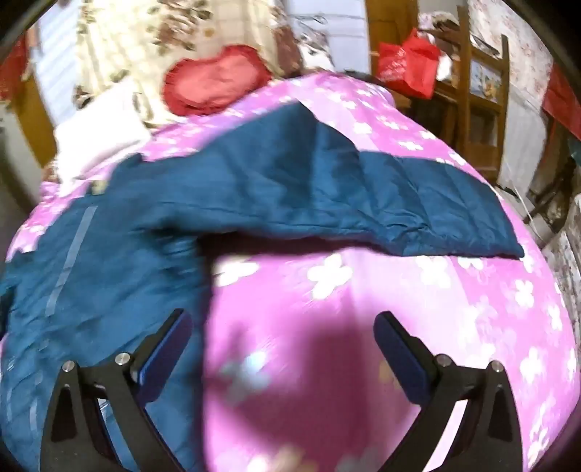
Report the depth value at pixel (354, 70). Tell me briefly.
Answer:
80.1 cm, roughly.
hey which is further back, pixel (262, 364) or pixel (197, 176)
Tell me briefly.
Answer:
Pixel (197, 176) is further away.
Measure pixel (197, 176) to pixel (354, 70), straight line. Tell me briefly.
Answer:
Roughly 112.6 cm.
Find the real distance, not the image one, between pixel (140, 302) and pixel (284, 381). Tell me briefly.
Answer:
Looks like 13.0 cm.
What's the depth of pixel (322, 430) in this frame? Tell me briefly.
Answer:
10.7 cm or so.
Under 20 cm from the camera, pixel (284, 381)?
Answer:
Yes
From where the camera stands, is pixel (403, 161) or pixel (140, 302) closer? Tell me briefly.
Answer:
Pixel (140, 302) is closest.
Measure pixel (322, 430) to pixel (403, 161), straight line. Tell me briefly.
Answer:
Best guess: 29.8 cm.
